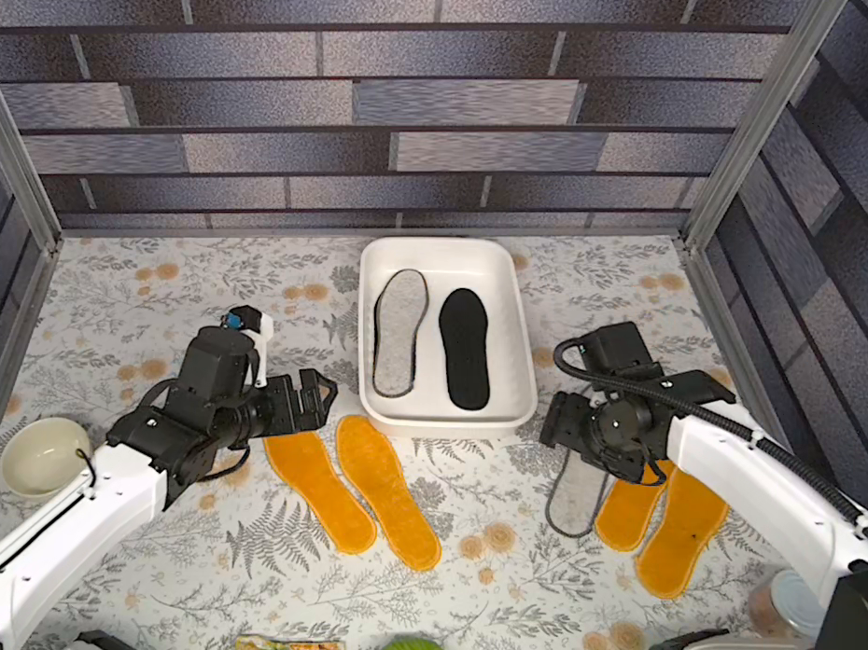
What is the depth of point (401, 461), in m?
0.955
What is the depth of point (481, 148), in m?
1.141
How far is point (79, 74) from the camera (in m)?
1.027
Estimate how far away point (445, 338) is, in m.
1.066
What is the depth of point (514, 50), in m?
1.009
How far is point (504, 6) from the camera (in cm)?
95.7
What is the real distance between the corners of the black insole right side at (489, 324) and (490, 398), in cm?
13.3
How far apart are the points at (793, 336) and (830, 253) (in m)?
0.146
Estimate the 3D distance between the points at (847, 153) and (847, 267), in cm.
15.3
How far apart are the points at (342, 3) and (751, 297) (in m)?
0.819
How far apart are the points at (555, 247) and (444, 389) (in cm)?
38.0
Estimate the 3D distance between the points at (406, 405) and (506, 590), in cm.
28.1
